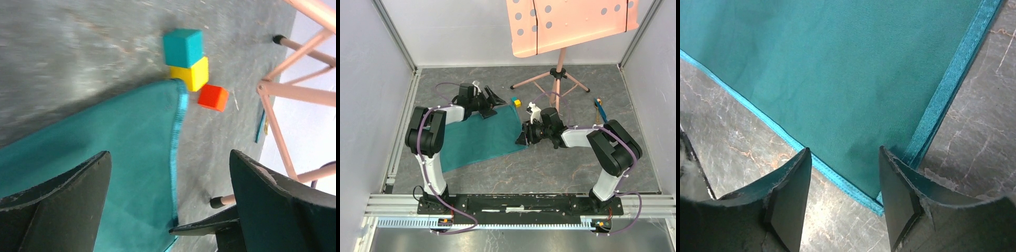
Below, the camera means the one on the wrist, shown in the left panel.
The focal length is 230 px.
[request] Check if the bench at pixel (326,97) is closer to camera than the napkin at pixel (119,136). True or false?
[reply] False
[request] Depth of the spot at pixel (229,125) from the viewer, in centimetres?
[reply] 39.4 cm
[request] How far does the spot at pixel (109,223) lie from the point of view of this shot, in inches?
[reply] 7.7 in
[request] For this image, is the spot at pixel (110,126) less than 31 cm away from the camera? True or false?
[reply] True
